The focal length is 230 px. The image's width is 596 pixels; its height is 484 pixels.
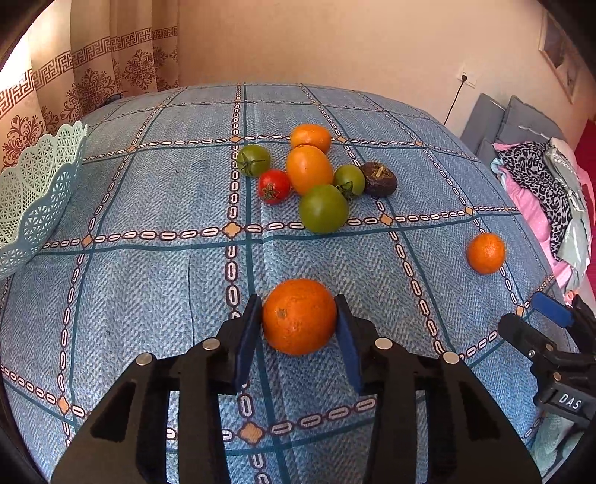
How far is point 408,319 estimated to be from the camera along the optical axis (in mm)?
134

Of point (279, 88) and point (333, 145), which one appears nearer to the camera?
point (333, 145)

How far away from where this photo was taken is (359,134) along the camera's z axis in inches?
10.73

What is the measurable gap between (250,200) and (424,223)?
15.7 centimetres

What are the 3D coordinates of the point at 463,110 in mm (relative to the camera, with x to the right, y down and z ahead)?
(1053, -837, 964)

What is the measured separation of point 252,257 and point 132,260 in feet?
0.280

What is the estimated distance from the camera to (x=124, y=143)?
203 mm

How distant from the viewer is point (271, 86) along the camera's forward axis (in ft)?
1.234

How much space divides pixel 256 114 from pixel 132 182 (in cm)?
18.2

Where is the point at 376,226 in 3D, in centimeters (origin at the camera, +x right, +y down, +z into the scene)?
(6.6, -1.4, 17.8)

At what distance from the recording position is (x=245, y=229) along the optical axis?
157 mm

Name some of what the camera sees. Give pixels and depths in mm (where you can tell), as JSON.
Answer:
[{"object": "blue patterned tablecloth", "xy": [149, 290], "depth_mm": 121}, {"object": "round orange", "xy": [299, 316], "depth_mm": 98}, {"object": "pale-green lattice plastic basket", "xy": [34, 200]}]

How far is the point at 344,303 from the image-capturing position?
109 mm

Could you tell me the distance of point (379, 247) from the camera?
0.544 feet

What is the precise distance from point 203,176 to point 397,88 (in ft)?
3.957

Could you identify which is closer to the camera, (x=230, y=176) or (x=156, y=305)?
(x=156, y=305)

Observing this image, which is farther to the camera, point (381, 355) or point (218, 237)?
point (218, 237)

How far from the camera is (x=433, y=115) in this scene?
1.020 metres
